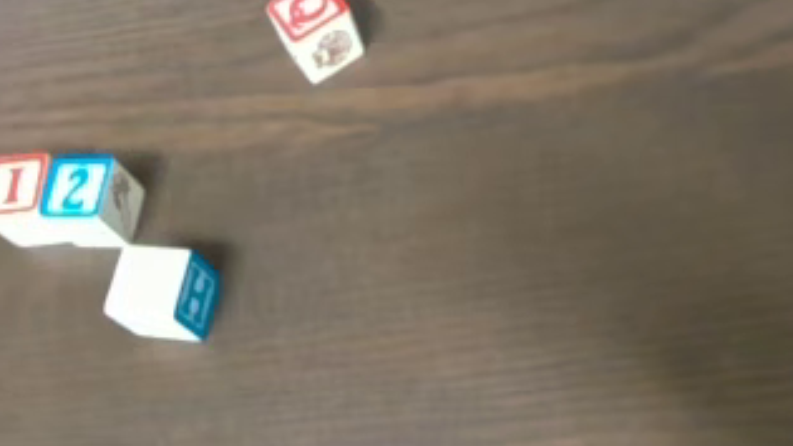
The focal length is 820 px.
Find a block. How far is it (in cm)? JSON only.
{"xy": [159, 303], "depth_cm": 31.8}
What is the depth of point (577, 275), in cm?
32.2
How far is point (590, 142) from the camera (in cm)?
34.3
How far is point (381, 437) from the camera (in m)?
0.31
